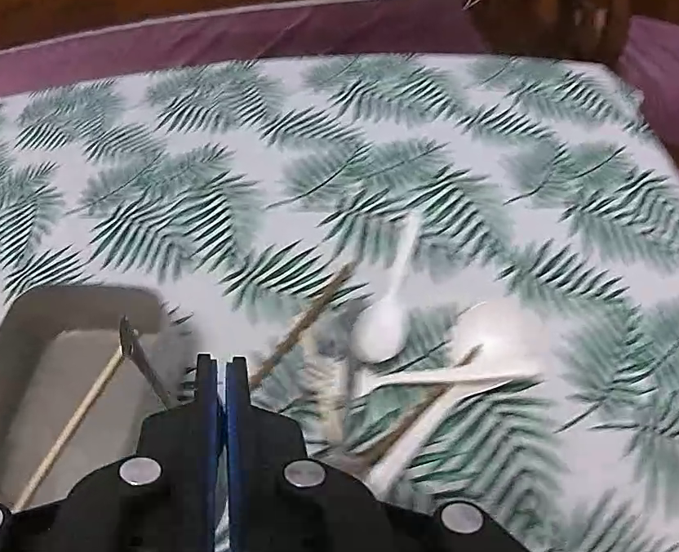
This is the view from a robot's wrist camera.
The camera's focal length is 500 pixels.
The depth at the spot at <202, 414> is 10 cm.
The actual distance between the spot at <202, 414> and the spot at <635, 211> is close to 45 cm.
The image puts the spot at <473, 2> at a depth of 98 cm.
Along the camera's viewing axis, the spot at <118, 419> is 30 cm out.
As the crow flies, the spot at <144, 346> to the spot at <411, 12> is 96 cm.
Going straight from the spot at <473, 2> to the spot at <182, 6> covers 74 cm.
